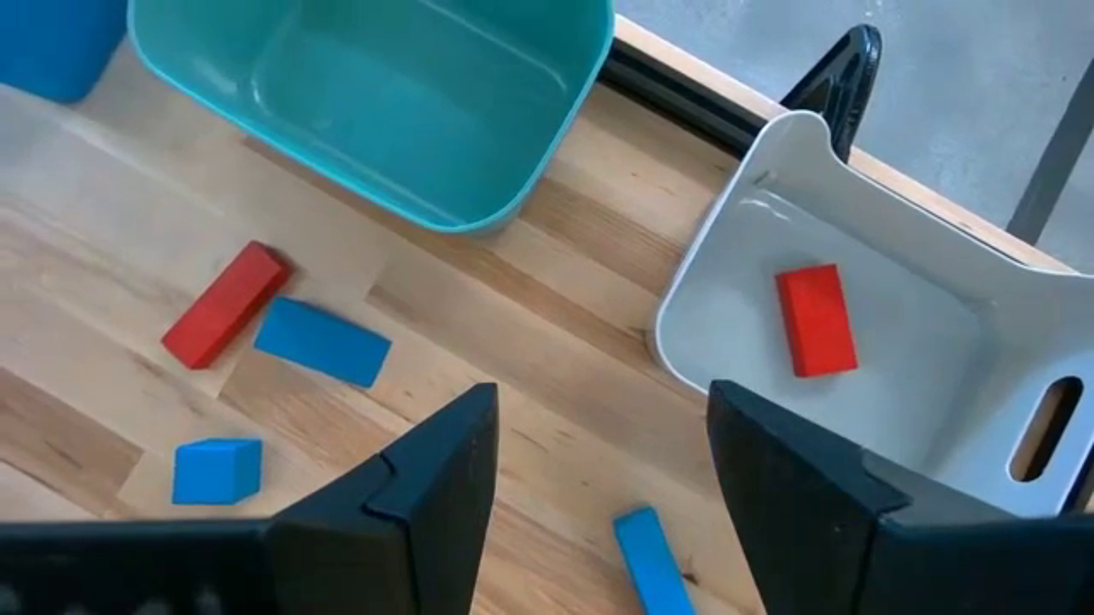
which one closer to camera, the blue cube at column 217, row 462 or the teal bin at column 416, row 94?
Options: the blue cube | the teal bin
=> the blue cube
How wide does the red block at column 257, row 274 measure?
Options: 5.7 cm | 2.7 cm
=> 2.7 cm
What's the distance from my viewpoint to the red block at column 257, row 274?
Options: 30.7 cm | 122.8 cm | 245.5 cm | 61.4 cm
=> 30.7 cm
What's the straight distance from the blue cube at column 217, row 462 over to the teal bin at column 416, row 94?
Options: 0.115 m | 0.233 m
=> 0.233 m
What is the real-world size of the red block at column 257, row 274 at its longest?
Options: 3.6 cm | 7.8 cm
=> 7.8 cm
